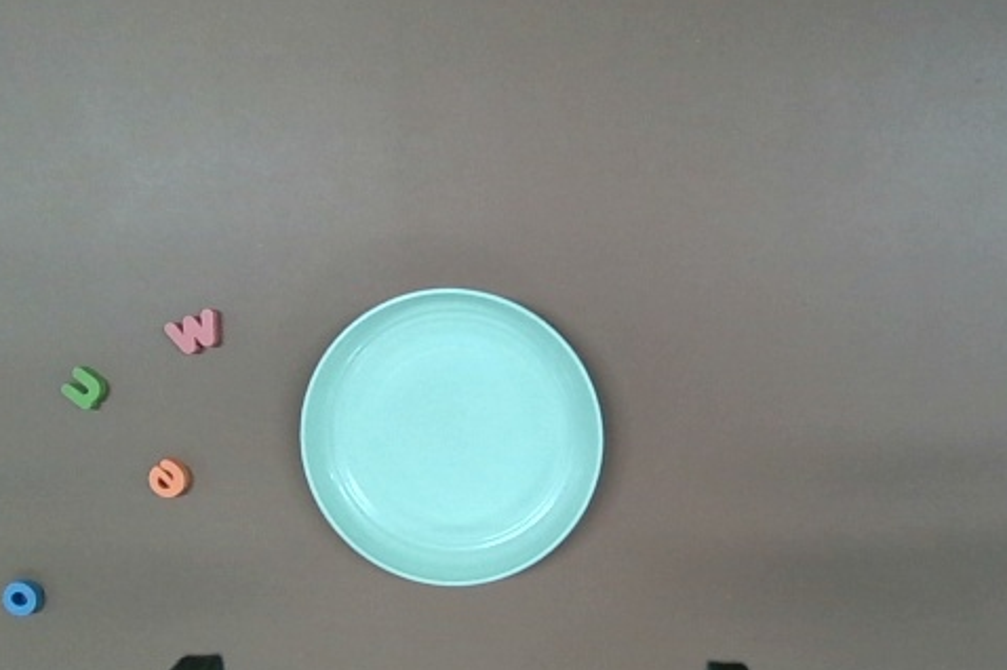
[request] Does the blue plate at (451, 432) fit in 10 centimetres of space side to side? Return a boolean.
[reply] false
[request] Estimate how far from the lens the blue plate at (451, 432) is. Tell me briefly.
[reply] Around 55.4 centimetres.
